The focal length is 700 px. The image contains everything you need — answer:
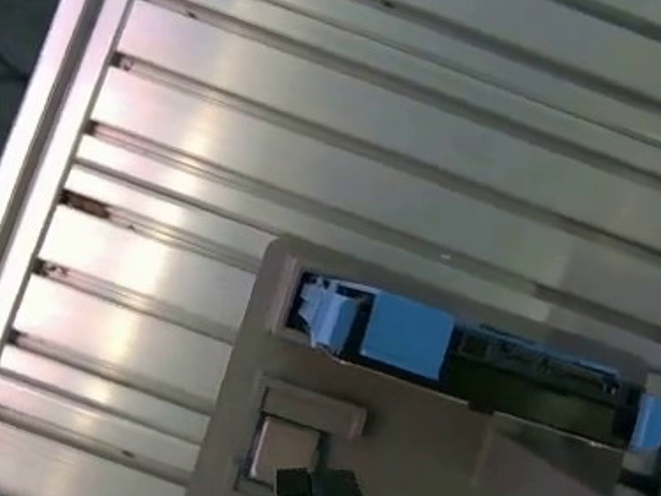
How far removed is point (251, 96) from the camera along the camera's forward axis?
0.379 meters

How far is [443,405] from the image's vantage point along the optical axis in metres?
0.379

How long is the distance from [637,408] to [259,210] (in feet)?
0.692

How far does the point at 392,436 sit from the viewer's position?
14.75 inches

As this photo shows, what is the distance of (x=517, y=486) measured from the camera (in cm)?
33.5

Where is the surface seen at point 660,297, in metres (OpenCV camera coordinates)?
(0.181, 0.027, 0.403)

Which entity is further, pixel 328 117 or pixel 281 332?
pixel 328 117

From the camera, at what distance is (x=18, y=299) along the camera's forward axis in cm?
36.3

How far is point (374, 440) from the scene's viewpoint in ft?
1.225

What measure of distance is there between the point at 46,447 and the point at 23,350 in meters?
0.053

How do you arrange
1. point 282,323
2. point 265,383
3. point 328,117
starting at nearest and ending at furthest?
point 282,323
point 265,383
point 328,117

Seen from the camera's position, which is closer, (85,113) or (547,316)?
(85,113)

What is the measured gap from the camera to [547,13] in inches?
15.75

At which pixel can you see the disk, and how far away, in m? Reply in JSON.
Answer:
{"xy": [411, 336], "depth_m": 0.223}

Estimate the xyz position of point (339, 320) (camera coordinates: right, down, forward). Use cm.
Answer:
(0.2, 2.2, 21.5)

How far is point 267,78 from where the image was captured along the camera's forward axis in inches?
14.97

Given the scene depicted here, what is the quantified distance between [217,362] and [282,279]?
0.060 meters

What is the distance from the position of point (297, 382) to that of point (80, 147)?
0.560 ft
